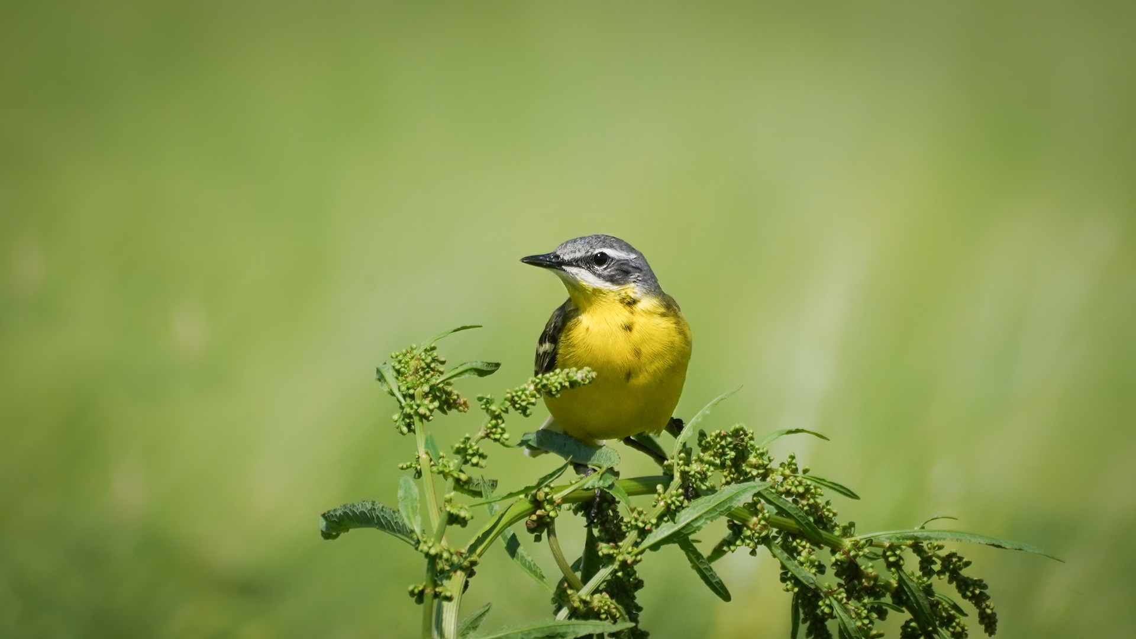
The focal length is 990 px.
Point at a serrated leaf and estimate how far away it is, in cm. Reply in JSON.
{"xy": [953, 538], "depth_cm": 29.2}
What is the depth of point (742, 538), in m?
0.288
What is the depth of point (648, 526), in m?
0.284
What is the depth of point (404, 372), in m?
0.302
